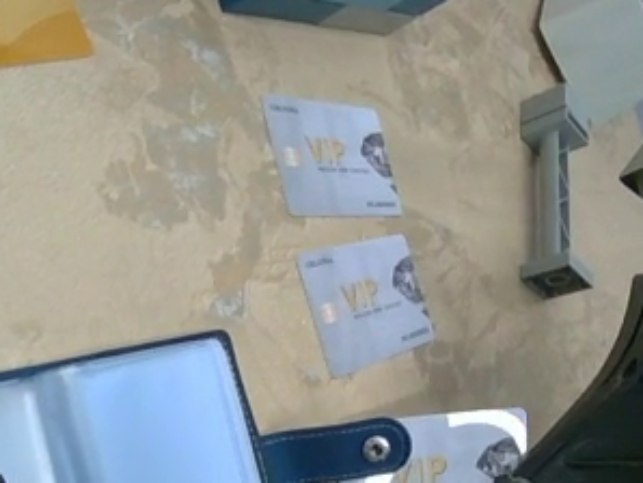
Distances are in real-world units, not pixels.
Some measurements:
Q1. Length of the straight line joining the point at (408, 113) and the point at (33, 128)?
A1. approx 9.1in

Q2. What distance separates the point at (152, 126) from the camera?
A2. About 12.1in.

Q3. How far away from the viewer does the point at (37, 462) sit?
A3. Close to 8.7in.

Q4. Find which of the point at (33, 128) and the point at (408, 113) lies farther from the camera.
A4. I think the point at (408, 113).

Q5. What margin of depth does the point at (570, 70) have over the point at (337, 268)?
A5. That's about 10.3in.

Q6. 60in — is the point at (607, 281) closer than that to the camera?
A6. Yes

